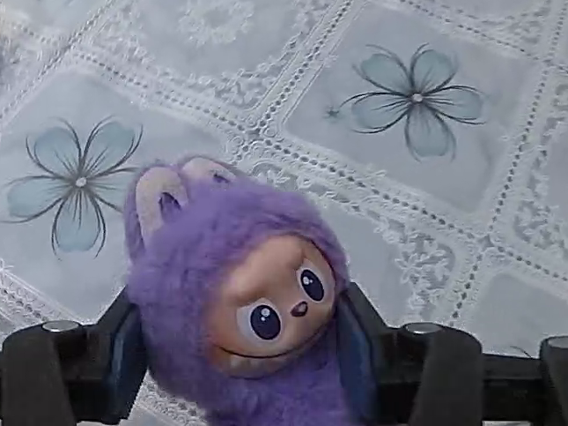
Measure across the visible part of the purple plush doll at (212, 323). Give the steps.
Actual size: about 3.6 cm
Edge pixels: (144, 331), (333, 311)
Apparent size = sqrt((333 - 144)^2 + (331 - 311)^2) = 190 px
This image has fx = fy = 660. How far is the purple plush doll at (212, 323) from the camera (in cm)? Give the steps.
Depth = focal length * actual size / apparent size = 660 * 3.6 / 190 = 12.5 cm
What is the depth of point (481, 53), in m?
0.369
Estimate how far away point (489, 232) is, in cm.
30.1
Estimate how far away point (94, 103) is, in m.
0.351
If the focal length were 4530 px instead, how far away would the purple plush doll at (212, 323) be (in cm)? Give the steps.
Depth = focal length * actual size / apparent size = 4530 * 3.6 / 190 = 85.8 cm
